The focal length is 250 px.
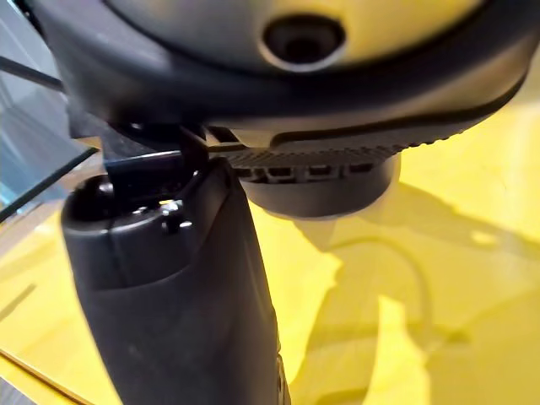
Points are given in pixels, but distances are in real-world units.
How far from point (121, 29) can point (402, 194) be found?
0.530ft

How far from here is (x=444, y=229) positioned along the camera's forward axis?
0.450ft

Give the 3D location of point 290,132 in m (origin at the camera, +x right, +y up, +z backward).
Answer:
(0.004, 0.020, -0.068)

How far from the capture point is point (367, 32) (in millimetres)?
45

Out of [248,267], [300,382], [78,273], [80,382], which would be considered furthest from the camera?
[80,382]

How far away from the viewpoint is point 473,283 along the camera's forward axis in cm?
11.5

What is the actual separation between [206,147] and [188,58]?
0.96 inches

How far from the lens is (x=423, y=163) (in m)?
0.17

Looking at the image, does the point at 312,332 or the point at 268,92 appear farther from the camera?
the point at 312,332

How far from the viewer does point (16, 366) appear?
180 millimetres

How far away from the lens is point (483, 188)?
146 millimetres

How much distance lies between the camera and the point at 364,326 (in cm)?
11.8

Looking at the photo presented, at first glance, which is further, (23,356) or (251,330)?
(23,356)

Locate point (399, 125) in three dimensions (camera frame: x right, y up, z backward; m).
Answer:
(0.031, 0.020, -0.065)

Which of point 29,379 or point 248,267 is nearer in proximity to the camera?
point 248,267

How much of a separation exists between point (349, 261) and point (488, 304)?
0.06 m

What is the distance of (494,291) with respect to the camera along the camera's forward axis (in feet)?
0.36

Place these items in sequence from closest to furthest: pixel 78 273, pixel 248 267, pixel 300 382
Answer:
1. pixel 78 273
2. pixel 248 267
3. pixel 300 382

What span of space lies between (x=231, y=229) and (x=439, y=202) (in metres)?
0.14

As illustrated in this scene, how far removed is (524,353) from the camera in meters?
0.09

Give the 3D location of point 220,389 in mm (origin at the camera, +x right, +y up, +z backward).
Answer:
(-13, -43, -60)

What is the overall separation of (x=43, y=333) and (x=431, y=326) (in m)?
0.26

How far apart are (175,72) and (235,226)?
1.40 inches
